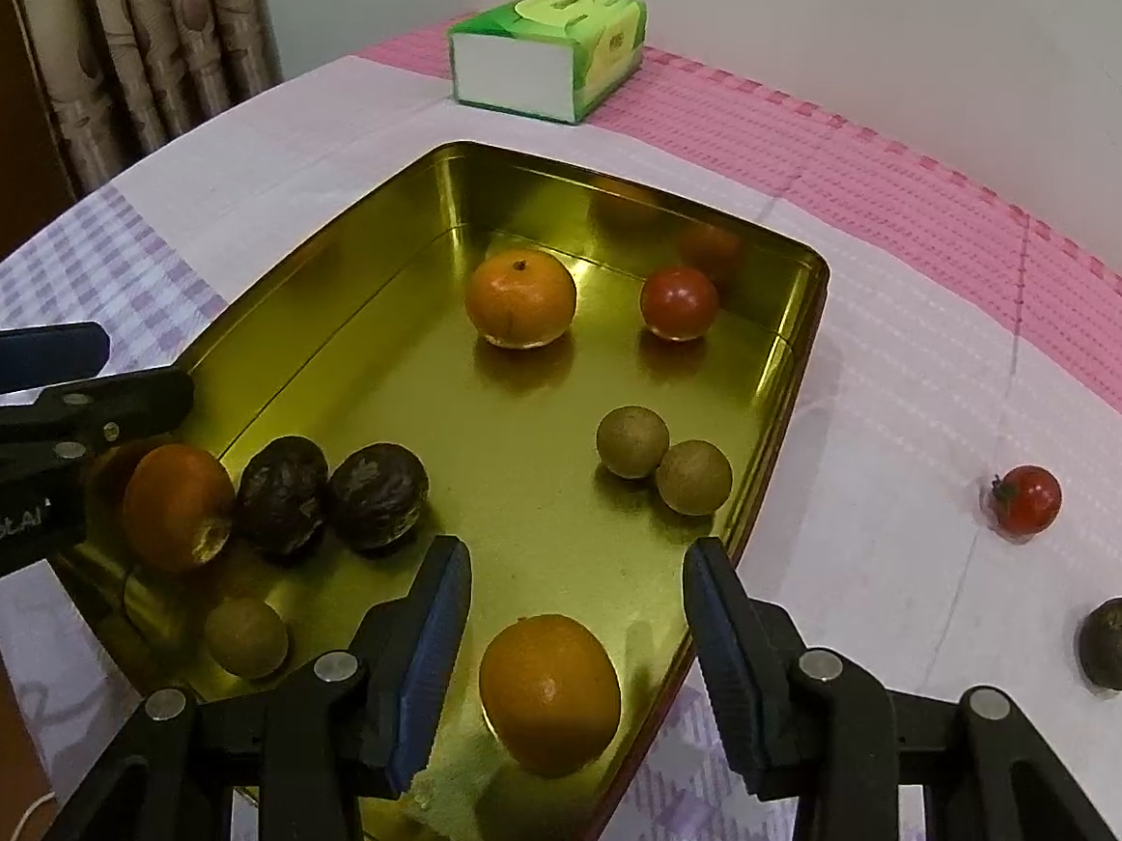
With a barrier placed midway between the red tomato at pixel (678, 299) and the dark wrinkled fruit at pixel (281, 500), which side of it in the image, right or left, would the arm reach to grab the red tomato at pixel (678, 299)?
right
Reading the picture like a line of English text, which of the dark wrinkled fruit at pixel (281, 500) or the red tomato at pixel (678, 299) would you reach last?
the red tomato
